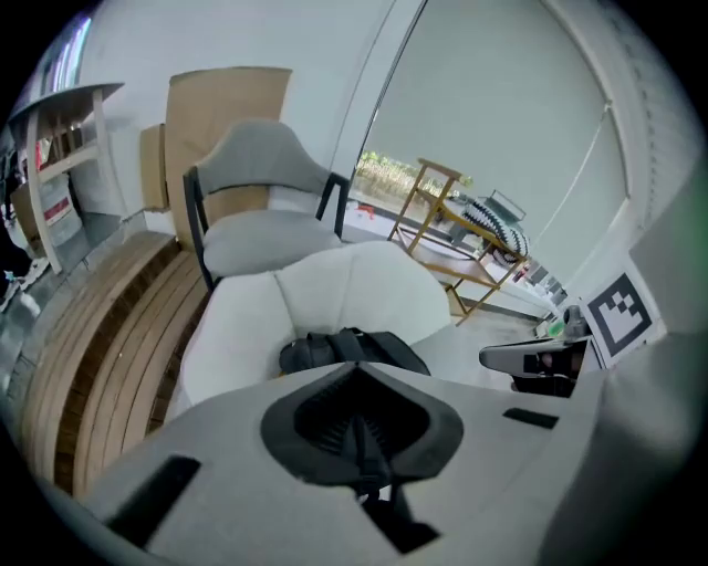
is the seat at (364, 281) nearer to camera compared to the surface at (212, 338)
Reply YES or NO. NO.
